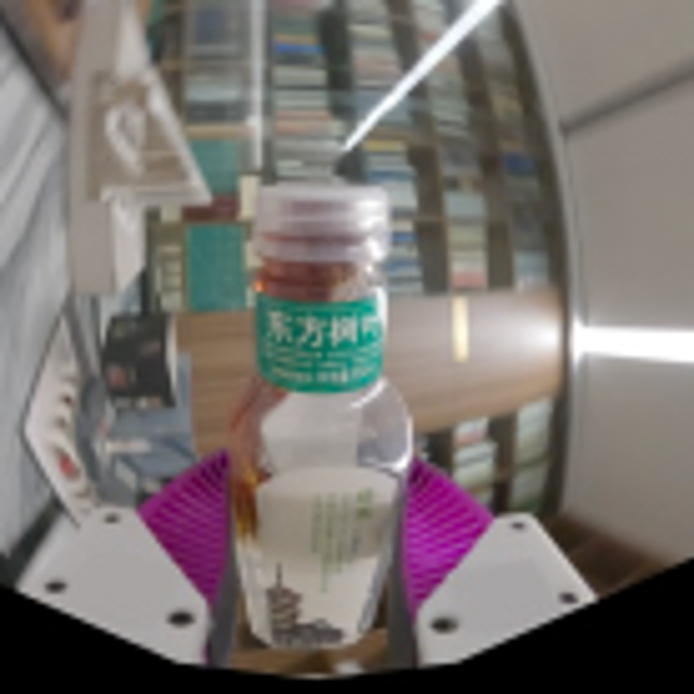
Question: Compute the depth of the spot at pixel [429, 113] in camera coordinates. Answer in meters. A rough figure will do.
Answer: Approximately 2.4 meters.

Question: Compute the depth of the spot at pixel [500, 359] in camera coordinates. Answer in meters. A rough figure will do.
Answer: Approximately 2.6 meters.

Question: Compute the depth of the spot at pixel [354, 128] in camera coordinates. Answer in meters. A rough figure will do.
Answer: Approximately 2.2 meters.

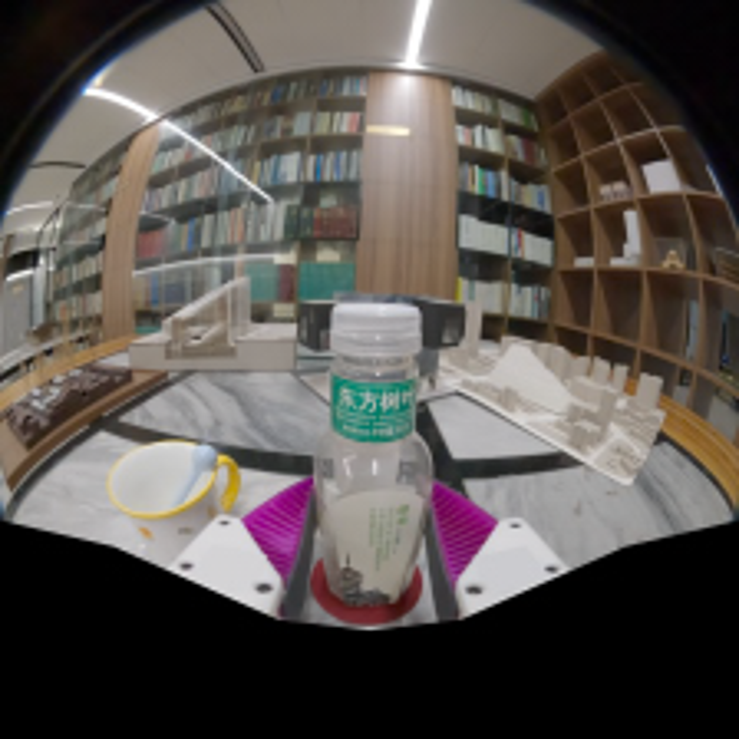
Question: Compute the depth of the spot at pixel [519, 334] in camera coordinates. Answer in meters. A rough figure will do.
Answer: Approximately 2.5 meters.

Question: Compute the depth of the spot at pixel [473, 338] in camera coordinates. Answer in meters. A rough figure will do.
Answer: Approximately 1.0 meters.

Question: Compute the depth of the spot at pixel [140, 407] in camera coordinates. Answer in meters. A rough figure will do.
Answer: Approximately 0.4 meters.

